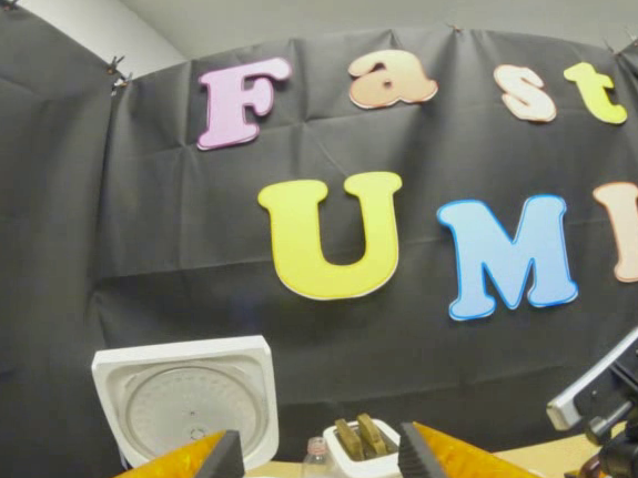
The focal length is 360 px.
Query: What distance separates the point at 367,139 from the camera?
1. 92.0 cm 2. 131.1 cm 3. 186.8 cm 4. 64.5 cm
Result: 1. 92.0 cm
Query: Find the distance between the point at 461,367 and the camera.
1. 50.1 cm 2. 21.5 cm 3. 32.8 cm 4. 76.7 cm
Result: 4. 76.7 cm
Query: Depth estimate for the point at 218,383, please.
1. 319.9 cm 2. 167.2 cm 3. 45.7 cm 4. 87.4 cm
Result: 3. 45.7 cm
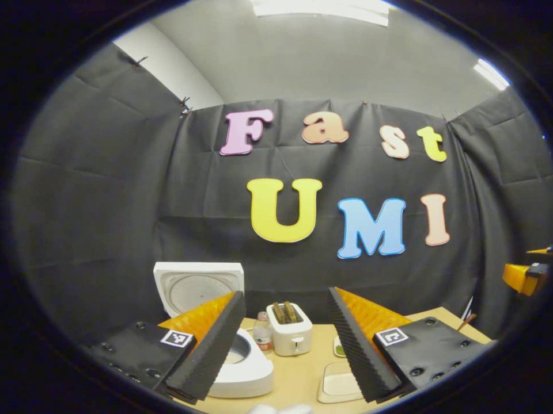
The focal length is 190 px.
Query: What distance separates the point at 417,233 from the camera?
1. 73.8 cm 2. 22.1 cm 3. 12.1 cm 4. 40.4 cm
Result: 1. 73.8 cm
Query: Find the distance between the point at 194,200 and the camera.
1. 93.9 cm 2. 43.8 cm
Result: 1. 93.9 cm
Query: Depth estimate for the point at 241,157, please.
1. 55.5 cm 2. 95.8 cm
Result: 2. 95.8 cm
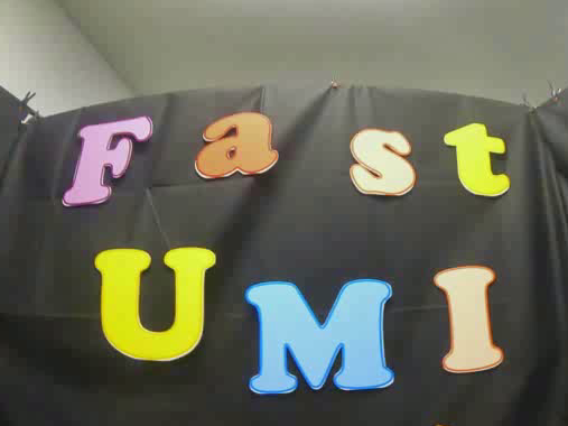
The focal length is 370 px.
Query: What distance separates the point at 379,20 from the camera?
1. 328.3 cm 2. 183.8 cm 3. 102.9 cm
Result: 2. 183.8 cm
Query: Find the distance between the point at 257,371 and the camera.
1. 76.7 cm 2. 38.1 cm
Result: 1. 76.7 cm
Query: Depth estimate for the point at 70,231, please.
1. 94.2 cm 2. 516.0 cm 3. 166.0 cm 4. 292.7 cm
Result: 1. 94.2 cm
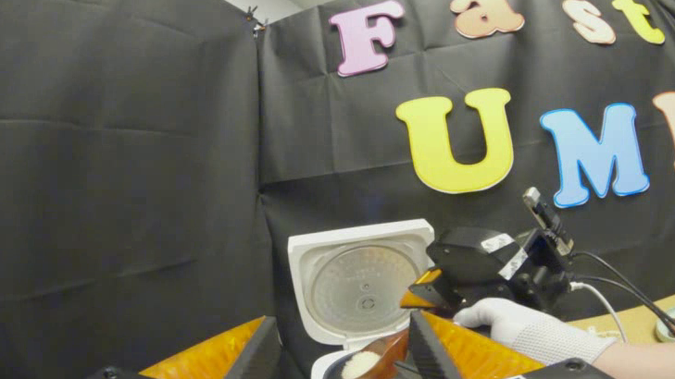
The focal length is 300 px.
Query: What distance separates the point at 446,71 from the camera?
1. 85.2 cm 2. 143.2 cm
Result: 1. 85.2 cm
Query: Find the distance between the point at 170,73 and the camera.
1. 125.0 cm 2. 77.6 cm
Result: 2. 77.6 cm
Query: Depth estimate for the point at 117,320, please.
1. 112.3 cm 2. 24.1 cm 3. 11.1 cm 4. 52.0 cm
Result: 4. 52.0 cm
